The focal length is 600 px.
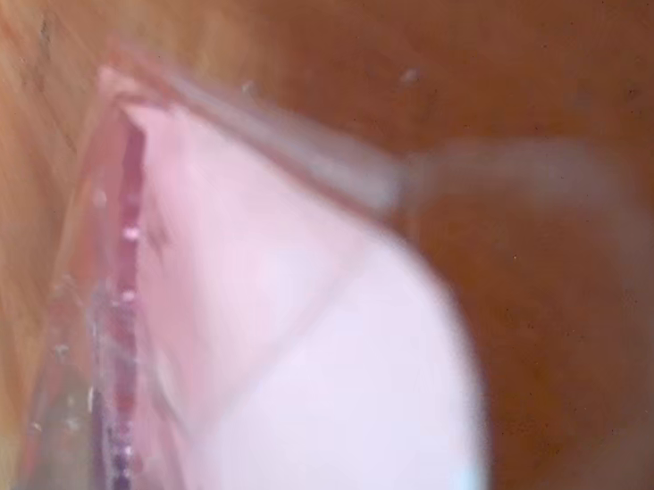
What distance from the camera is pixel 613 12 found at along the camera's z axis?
0.072 meters

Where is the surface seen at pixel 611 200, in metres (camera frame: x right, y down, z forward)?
(0.025, -0.003, 0.071)

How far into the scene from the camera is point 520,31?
78mm

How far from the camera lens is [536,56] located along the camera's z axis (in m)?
0.076

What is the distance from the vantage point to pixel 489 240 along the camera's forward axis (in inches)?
3.10

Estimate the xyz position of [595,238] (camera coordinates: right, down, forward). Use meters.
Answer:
(0.024, 0.000, 0.071)

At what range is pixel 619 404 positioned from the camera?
6.9cm

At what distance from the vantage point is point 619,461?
0.224ft

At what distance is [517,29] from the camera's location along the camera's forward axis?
0.078m

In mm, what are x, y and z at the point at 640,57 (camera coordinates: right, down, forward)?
(26, -15, 70)

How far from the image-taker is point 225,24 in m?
0.117

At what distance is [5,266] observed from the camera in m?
0.236
